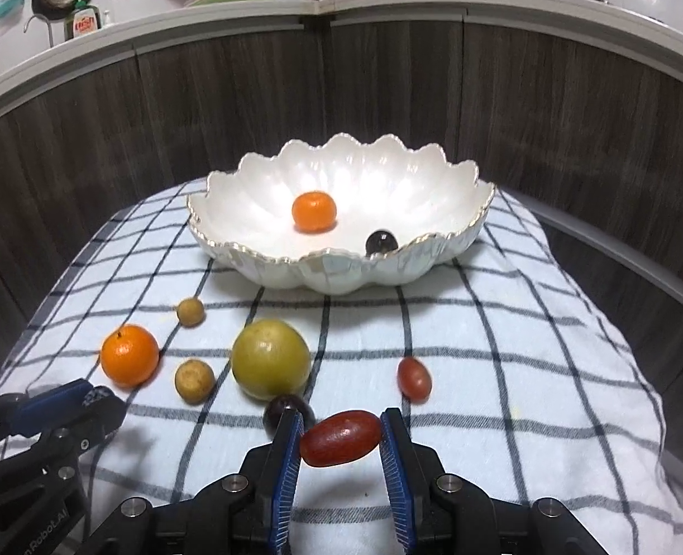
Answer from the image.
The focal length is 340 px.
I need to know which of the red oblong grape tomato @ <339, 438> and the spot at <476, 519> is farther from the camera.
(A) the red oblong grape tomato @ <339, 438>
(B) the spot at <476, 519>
A
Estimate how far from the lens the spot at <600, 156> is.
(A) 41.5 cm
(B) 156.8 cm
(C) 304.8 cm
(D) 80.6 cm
A
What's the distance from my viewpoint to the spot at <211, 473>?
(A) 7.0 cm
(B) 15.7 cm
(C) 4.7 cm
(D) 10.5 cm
B
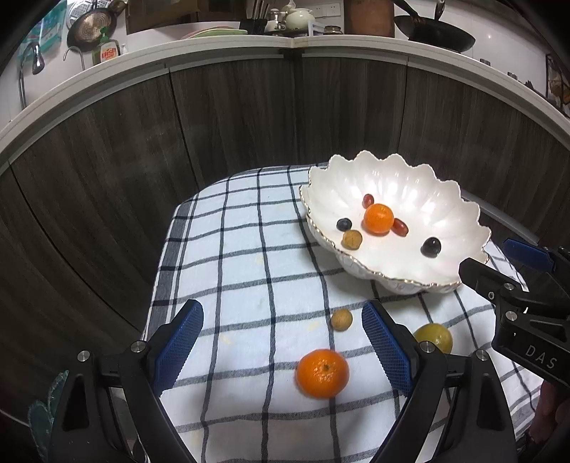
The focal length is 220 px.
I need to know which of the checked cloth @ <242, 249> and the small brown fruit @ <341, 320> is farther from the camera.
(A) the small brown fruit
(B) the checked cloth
B
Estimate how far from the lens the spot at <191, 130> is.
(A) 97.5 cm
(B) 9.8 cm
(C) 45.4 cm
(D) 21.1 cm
C
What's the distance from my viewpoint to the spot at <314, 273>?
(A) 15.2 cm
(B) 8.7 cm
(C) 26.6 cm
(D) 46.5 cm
C
